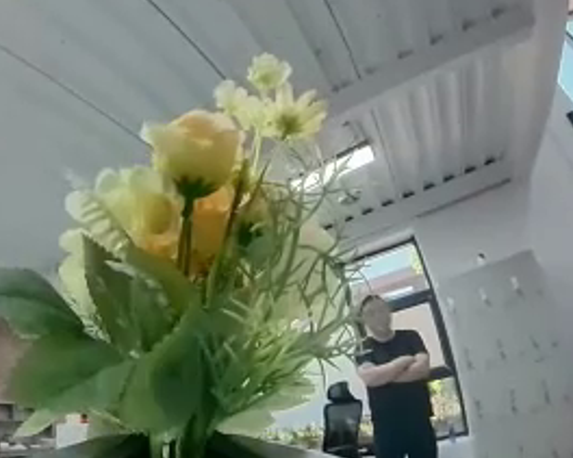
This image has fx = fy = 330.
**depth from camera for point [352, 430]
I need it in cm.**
approx. 259.7 cm

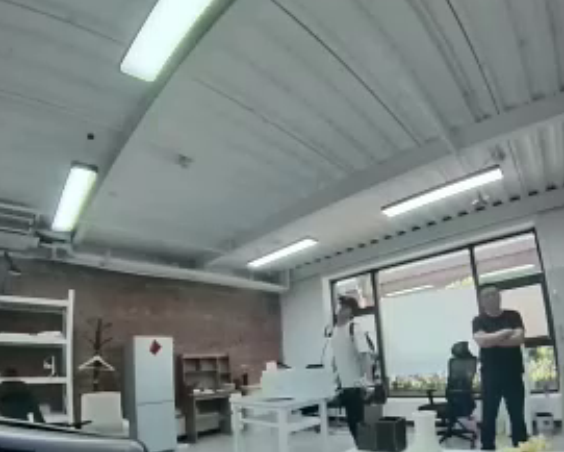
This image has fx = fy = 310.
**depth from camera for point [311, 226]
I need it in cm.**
approx. 431.7 cm

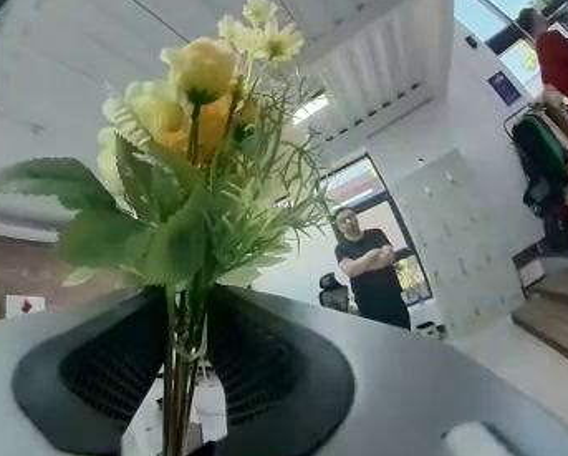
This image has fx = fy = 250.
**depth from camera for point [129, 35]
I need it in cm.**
approx. 111.9 cm

